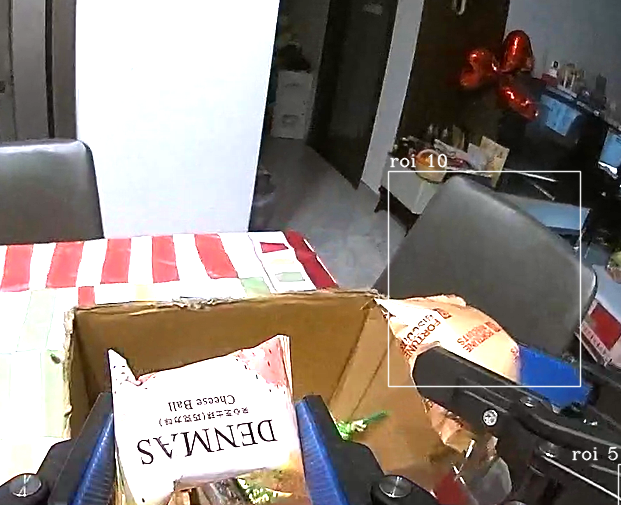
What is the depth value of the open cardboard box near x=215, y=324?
287 mm
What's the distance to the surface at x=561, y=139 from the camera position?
2838 mm
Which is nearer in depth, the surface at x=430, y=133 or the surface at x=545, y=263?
the surface at x=545, y=263
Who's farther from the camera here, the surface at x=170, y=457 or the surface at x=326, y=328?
the surface at x=326, y=328
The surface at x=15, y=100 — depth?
1158 mm
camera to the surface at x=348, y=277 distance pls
1986 mm
